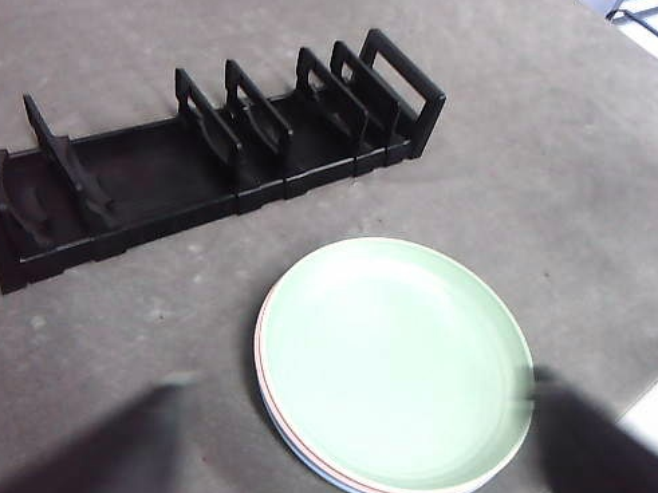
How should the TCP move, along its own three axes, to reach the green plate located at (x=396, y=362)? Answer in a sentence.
The TCP reaches the green plate located at (x=396, y=362) after a tool-frame translation of 2.8 cm to the right, 17.9 cm down and 29.9 cm forward.
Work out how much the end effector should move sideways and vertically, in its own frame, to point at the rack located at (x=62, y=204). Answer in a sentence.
The alignment correction needed for the rack located at (x=62, y=204) in the tool frame is 23.2 cm to the left and 6.9 cm down.
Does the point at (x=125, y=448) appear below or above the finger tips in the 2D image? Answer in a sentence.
The point at (x=125, y=448) appears below the finger tips in the 2D image.
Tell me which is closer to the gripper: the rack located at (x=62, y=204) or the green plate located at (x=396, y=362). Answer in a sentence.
Comparing the rack located at (x=62, y=204) with the green plate, the fingertips are nearer to the green plate.
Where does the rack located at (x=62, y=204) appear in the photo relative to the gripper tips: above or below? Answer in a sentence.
In the photo, the rack located at (x=62, y=204) is above the gripper tips.
